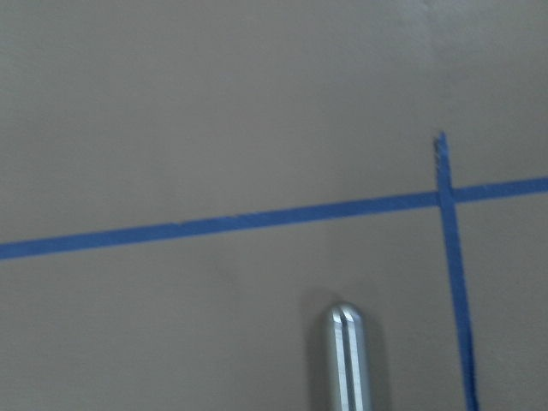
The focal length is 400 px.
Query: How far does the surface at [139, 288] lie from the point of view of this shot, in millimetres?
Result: approx. 254 millimetres
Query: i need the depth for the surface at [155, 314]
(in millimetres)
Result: approx. 253 millimetres
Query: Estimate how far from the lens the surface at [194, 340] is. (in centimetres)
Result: approx. 25.3 centimetres
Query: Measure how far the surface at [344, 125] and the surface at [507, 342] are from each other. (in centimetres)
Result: approx. 17.6 centimetres
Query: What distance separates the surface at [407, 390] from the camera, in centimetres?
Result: approx. 25.2 centimetres
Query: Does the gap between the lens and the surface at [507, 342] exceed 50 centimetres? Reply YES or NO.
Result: NO
